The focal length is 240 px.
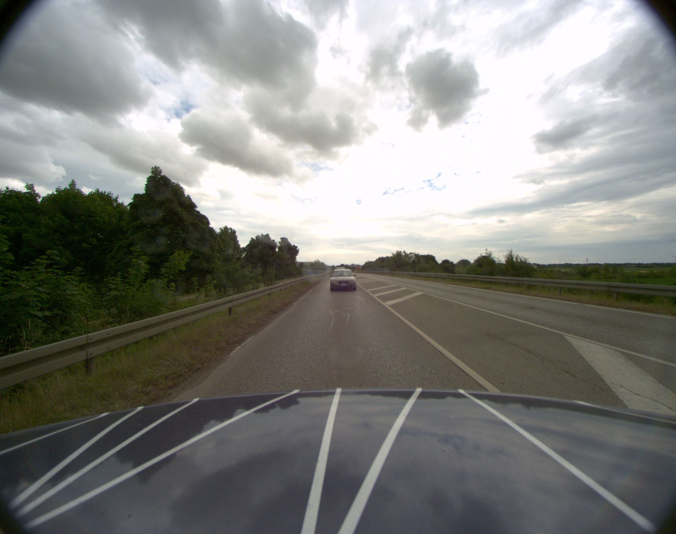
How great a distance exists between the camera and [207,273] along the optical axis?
14.4 meters

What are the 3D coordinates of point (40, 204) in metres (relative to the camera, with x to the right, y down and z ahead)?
(-20.19, -4.41, 16.02)

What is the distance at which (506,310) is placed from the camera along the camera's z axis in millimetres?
8171

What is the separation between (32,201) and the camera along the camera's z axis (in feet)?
52.6

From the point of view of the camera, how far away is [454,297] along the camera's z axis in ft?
37.9

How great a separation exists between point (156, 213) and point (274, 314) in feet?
31.6

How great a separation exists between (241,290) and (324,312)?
7652mm

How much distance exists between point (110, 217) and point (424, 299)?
22466mm

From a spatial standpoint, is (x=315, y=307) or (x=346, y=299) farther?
(x=346, y=299)

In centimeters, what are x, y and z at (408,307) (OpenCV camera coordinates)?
(270, 150, 934)

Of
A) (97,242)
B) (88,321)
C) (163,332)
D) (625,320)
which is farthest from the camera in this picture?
(97,242)

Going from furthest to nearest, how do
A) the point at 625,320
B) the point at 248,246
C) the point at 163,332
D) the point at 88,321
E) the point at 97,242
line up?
the point at 248,246 → the point at 97,242 → the point at 625,320 → the point at 88,321 → the point at 163,332

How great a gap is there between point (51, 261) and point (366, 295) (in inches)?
463

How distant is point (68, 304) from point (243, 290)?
24.9 ft

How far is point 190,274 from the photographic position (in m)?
13.6

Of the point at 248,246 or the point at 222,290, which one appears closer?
the point at 222,290

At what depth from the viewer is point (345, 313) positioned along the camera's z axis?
28.7 feet

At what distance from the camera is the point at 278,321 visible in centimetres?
756

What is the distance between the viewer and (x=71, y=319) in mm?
4609

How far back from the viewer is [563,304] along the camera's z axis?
905 centimetres

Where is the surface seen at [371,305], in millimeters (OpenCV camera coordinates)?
(1385, 1533, 10143)

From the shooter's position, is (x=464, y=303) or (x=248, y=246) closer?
(x=464, y=303)

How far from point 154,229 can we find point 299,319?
10053mm
